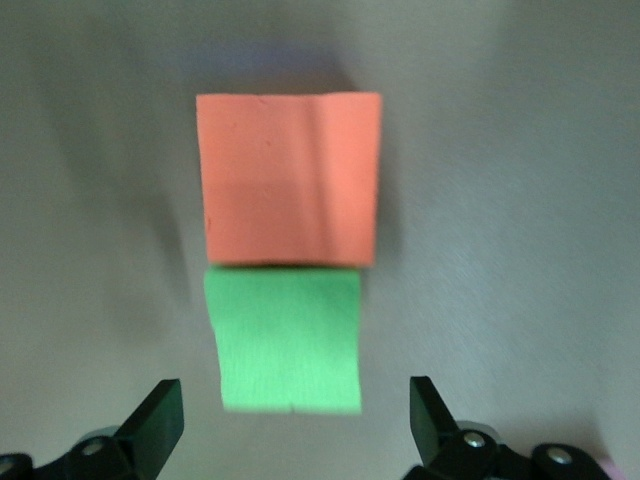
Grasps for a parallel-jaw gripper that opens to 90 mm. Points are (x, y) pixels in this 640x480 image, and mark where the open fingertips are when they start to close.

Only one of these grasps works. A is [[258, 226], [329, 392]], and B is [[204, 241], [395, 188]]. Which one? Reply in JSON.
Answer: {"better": "B", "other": "finger_hits_object"}

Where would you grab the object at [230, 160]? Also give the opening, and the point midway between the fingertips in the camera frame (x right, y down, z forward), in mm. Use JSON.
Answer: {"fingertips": [[203, 245], [395, 250]], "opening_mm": 86, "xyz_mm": [-11, 3, 171]}

